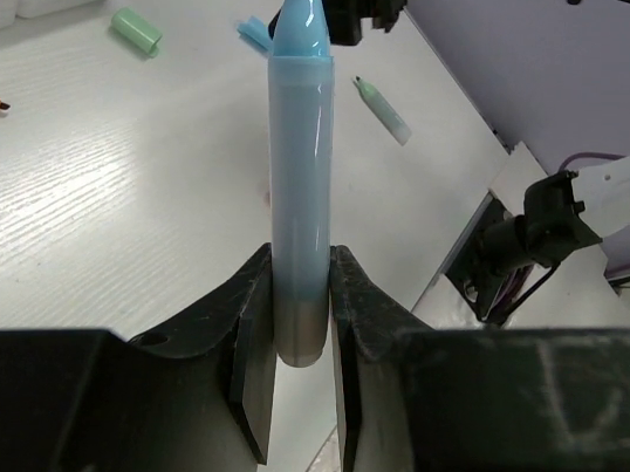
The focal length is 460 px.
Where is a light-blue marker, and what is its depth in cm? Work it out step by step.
Pixel: (300, 63)
Edges: (269, 148), (330, 148)
Span in the image = 330 - 269 = 61 px
Actual span ~ 1.4 cm
Distance = focal length * actual span / span in the image = 460 * 1.4 / 61 = 10.6 cm
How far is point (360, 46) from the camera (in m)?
0.630
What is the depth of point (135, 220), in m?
0.350
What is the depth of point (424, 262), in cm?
53.5
